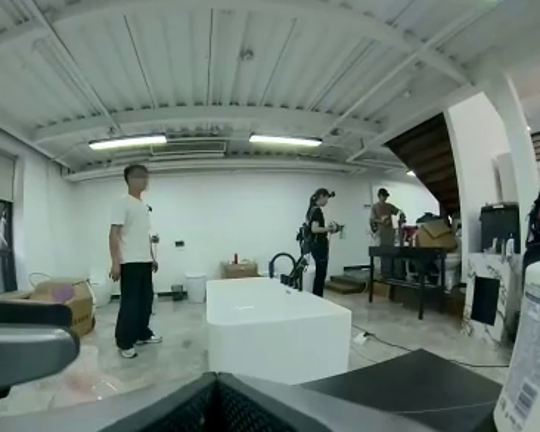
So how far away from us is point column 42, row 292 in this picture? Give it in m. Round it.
1.1 m from the camera.
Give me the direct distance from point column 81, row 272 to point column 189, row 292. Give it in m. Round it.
Around 1.7 m, point to point.
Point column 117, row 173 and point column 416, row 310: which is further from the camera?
Point column 117, row 173 is the farther one.
